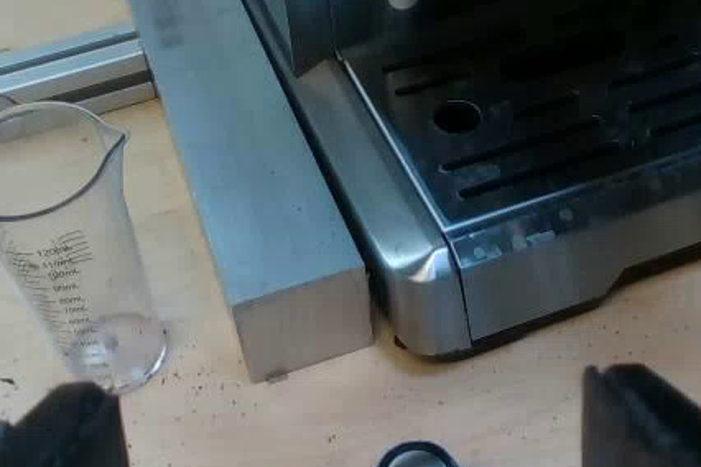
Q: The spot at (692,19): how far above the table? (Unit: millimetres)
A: 56
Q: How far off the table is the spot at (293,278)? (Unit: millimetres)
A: 51
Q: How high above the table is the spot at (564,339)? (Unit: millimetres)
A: 0
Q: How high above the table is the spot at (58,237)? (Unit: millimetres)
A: 98
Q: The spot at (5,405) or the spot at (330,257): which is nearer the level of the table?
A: spot at (5,405)
